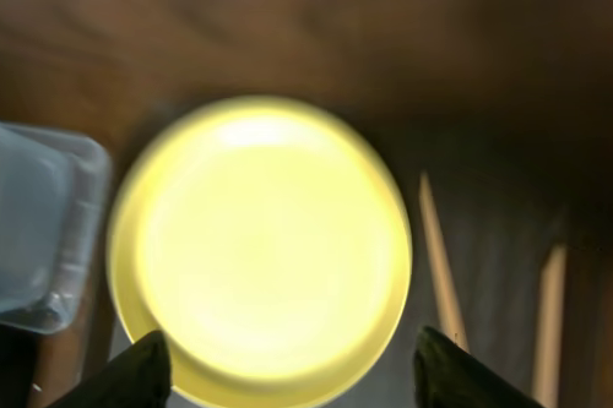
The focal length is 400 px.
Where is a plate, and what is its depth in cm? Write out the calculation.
Location: (261, 251)
Edge pixels: (108, 257), (411, 257)
Apparent size = 411 − 108 = 303 px
True size ≈ 18.7 cm
Depth = focal length × true size ÷ apparent size = 400 × 18.7 ÷ 303 = 24.7 cm
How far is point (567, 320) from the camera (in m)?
0.225
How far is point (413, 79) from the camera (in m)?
0.257
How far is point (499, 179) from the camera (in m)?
0.240
